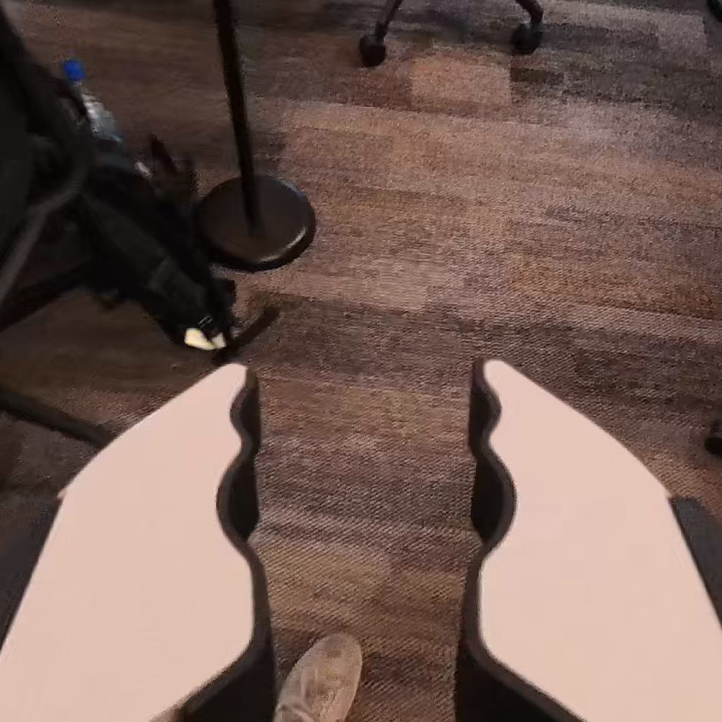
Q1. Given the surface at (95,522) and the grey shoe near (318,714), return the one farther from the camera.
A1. The grey shoe near (318,714) lies farther out.

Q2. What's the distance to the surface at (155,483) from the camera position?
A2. About 9 centimetres.

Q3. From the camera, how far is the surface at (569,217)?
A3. The surface at (569,217) sits about 150 centimetres away.

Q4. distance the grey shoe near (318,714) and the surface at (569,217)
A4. That's roughly 111 centimetres.

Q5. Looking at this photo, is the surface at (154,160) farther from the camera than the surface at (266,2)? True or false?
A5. false

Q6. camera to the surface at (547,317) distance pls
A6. Maybe 136 centimetres.

